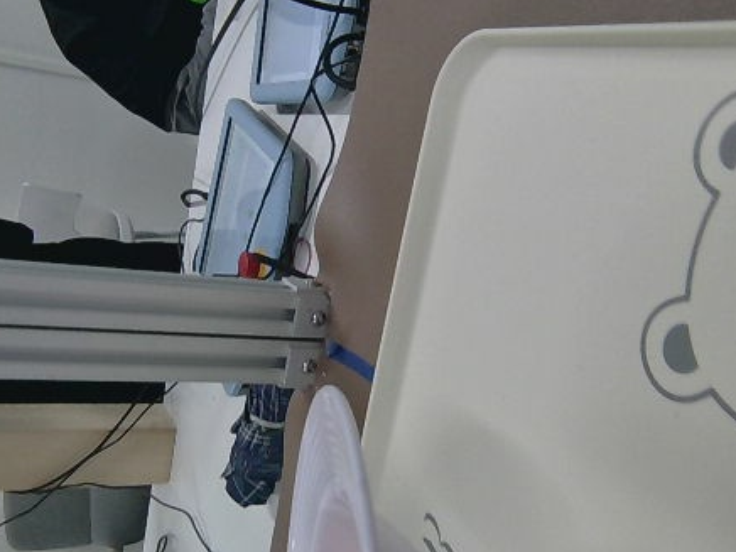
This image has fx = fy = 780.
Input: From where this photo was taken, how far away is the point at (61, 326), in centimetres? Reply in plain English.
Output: The estimated depth of the point at (61, 326) from the camera is 43.1 cm.
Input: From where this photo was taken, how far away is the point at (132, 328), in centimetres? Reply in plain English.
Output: The estimated depth of the point at (132, 328) from the camera is 45.0 cm.
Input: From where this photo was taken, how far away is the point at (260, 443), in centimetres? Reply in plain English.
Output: The estimated depth of the point at (260, 443) from the camera is 75.5 cm.
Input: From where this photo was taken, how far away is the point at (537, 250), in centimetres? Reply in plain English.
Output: The estimated depth of the point at (537, 250) from the camera is 34.0 cm.
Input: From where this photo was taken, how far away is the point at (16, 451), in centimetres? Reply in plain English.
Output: The estimated depth of the point at (16, 451) from the camera is 106.8 cm.
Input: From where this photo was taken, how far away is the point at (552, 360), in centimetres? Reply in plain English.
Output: The estimated depth of the point at (552, 360) from the camera is 32.6 cm.
